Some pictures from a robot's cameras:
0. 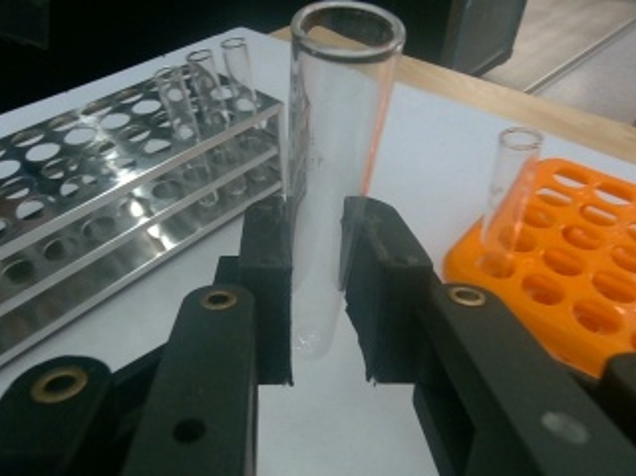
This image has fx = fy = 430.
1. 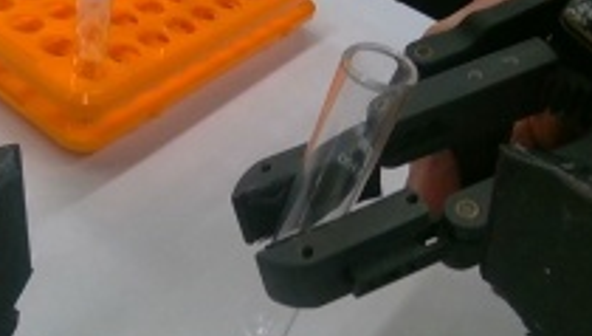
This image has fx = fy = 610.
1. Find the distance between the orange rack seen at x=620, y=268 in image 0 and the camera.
~211 mm
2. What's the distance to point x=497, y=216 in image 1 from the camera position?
~97 mm
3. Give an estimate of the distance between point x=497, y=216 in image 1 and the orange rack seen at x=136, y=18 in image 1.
~262 mm
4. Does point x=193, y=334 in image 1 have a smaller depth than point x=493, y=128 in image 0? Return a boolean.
true
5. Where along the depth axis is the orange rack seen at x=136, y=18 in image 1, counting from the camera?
~317 mm
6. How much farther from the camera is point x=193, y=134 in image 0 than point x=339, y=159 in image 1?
113 mm
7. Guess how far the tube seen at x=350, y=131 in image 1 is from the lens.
~131 mm
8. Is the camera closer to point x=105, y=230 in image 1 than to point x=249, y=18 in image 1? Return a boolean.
true
